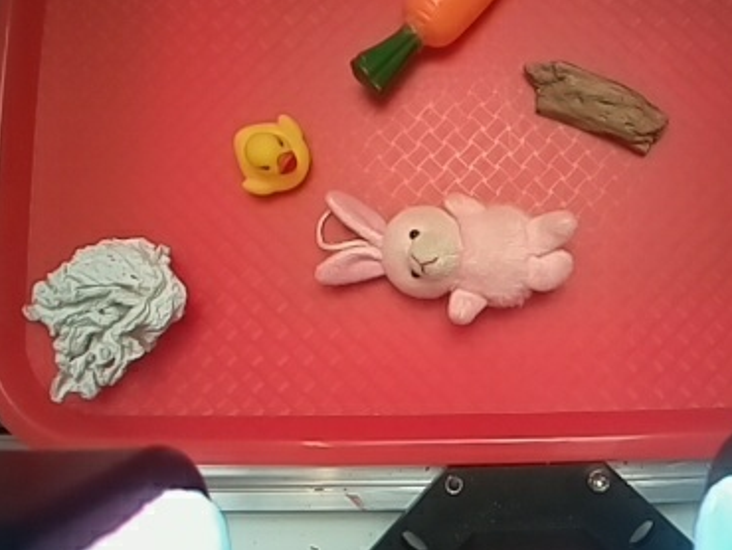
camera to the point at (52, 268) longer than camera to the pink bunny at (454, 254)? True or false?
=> true
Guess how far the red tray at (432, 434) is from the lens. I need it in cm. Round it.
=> 28 cm
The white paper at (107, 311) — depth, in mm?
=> 291 mm
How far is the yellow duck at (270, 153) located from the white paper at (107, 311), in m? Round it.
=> 0.10 m
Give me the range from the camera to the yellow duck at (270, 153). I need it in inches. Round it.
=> 11 in
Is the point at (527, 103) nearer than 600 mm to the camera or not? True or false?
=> true
